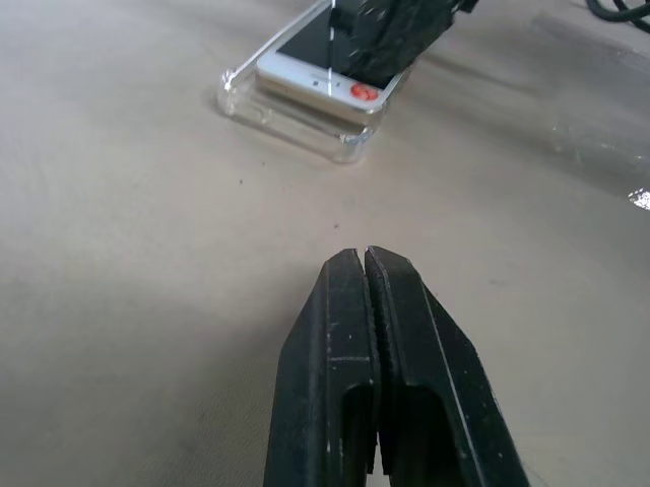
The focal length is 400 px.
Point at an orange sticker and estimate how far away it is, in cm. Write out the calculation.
Location: (362, 91)
Edge pixels: (351, 87), (377, 98)
Apparent size = sqrt((377 - 351)^2 + (98 - 87)^2) = 28 px
Physical size: about 1.1 cm
Depth = focal length * physical size / apparent size = 400 * 1.1 / 28 = 15.7 cm
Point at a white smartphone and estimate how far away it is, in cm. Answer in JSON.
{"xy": [295, 70], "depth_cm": 15.5}
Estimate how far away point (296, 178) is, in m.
0.135
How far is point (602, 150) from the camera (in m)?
0.188
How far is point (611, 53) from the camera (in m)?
0.268
